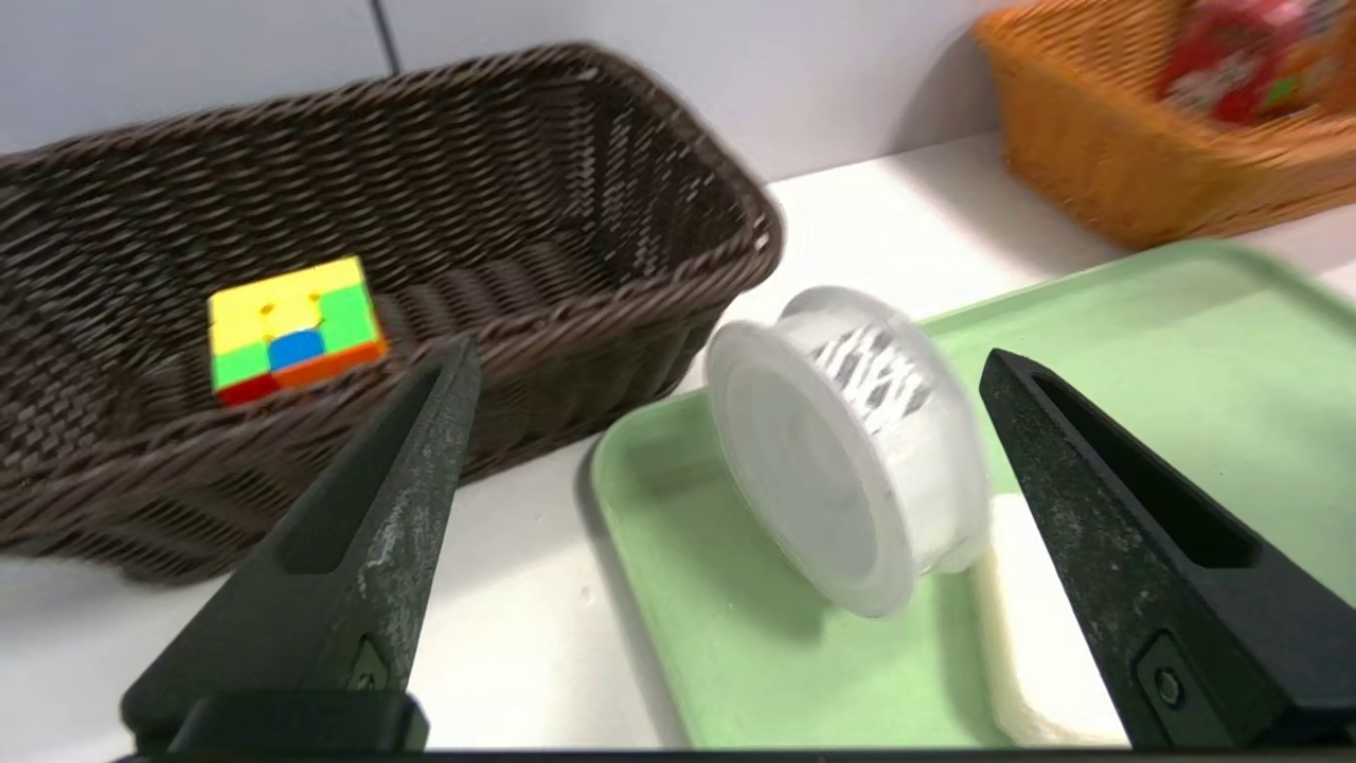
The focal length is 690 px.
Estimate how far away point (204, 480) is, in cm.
18.4
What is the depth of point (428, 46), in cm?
31.7
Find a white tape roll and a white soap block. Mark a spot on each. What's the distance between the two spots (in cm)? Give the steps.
White tape roll: at (844, 420), depth: about 18.7 cm
White soap block: at (1047, 690), depth: about 19.9 cm
Offset in the image plane: about 10.2 cm
Depth offset = 19.9 - 18.7 = 1.2 cm
Total distance = sqrt(offset in the image plane^2 + depth offset^2) = sqrt(10.2^2 + 1.2^2) = 10.3 cm
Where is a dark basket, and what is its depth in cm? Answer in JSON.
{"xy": [557, 226], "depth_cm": 38.3}
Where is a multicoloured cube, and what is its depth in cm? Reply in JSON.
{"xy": [293, 321], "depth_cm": 25.4}
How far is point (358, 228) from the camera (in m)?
0.338
